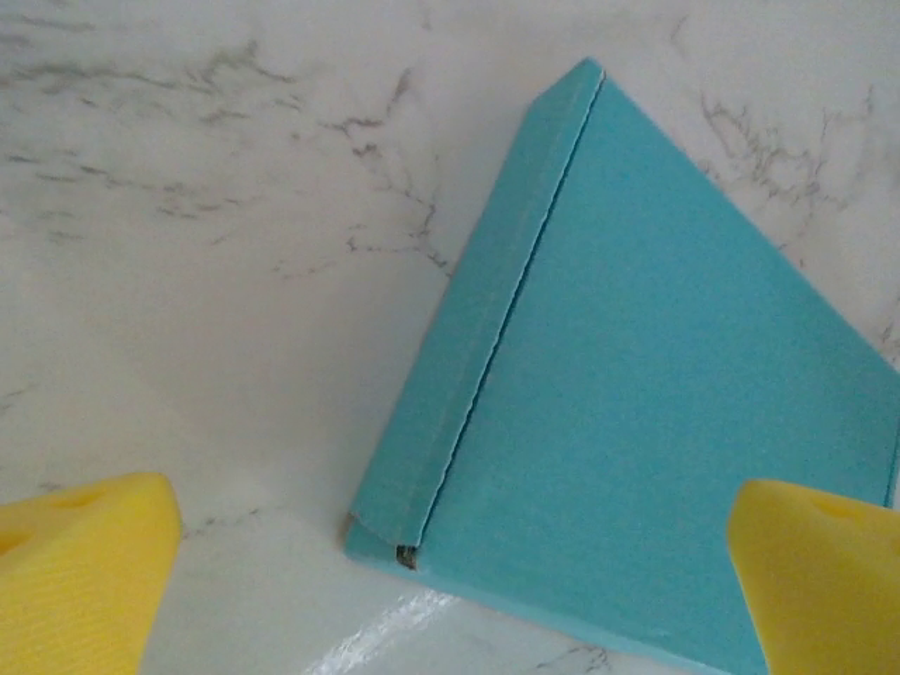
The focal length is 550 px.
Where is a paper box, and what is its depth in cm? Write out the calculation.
Location: (661, 408)
Edge pixels: (563, 631), (746, 220)
Size in the image = √((746 - 563)² + (631 - 220)²) = 450 px
Actual size ≈ 12.9 cm
Depth = focal length · actual size / size in the image = 550 · 12.9 / 450 = 15.8 cm
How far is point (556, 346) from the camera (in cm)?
12.5
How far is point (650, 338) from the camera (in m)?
0.141
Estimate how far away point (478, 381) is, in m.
0.115
